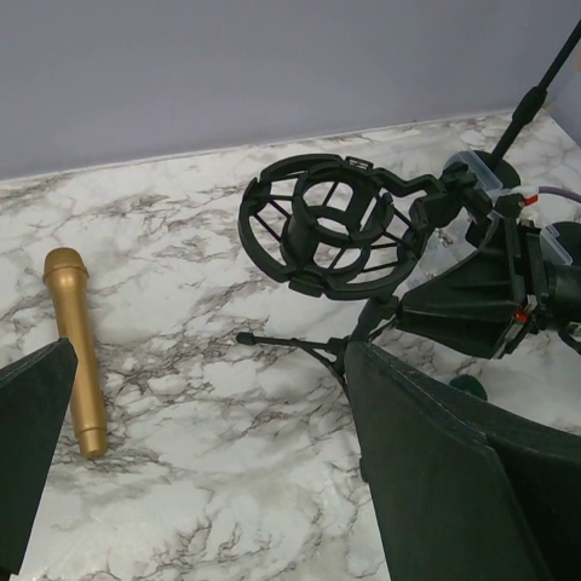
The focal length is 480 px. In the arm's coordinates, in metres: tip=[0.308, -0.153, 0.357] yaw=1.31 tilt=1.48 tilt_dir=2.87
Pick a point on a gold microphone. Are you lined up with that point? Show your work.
Gold microphone: at (64, 279)
Going straight down, the gripper lands at: (198, 530)
Offset right in the picture ~ -0.155 m
Offset up in the picture ~ 0.241 m
Picture right, in the arm's axes = (cos(yaw), sin(yaw)) = (cos(1.31), sin(1.31)) = (0.258, 0.966)
Picture up, in the arm's axes = (-sin(yaw), cos(yaw)) = (-0.966, 0.258)
Move = offset right * picture right + offset up * picture up = -0.155 * (0.258, 0.966) + 0.241 * (-0.966, 0.258) = (-0.273, -0.088) m
Target = tip + move = (0.308, -0.153) + (-0.273, -0.088) = (0.035, -0.241) m
Distance to move = sqrt((-0.273)**2 + (-0.088)**2) = 0.287 m
Lined up (within 0.02 m)? 0.287 >= 0.02, so no
